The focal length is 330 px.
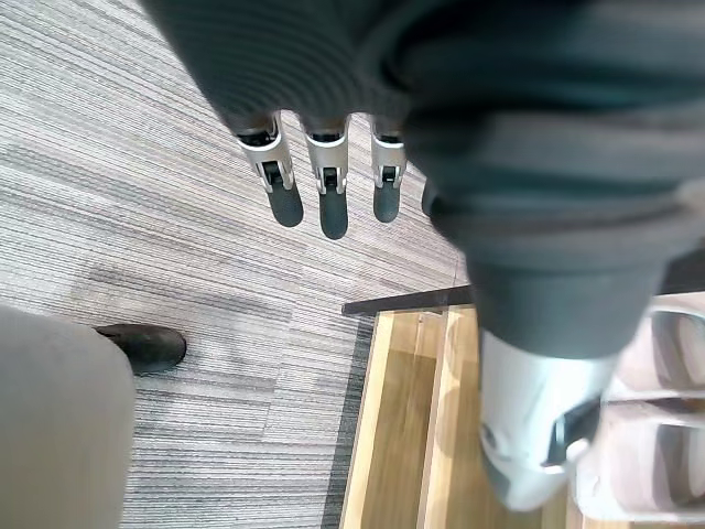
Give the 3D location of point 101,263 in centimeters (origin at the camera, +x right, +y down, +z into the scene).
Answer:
(-36.5, -1.2, 46.9)

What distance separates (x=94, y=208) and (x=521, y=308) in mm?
584

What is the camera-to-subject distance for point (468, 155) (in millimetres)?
57

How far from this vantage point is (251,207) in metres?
0.584

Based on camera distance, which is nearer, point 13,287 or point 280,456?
point 13,287

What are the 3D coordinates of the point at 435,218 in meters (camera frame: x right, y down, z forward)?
(0.016, -0.012, 0.072)

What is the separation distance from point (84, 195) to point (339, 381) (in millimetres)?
495

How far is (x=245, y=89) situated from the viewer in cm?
7.4

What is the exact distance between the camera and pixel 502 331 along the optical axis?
75 mm

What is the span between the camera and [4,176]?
0.425m

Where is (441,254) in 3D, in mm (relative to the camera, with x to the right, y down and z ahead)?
(192, -46, 806)

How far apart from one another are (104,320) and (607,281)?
22.50 inches

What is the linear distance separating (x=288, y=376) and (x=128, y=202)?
36.7 centimetres

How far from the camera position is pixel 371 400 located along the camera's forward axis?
54.9 centimetres

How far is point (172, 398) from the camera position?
491 millimetres

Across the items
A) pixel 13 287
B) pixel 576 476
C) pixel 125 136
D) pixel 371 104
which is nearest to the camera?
pixel 371 104

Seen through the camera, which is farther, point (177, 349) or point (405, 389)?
point (405, 389)

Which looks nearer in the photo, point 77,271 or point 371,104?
point 371,104

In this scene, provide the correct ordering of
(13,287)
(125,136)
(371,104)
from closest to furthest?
(371,104)
(13,287)
(125,136)

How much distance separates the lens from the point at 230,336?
54.1 cm

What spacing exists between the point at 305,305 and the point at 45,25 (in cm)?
55.6

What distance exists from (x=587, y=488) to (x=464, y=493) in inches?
6.80

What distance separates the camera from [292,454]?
0.567 metres
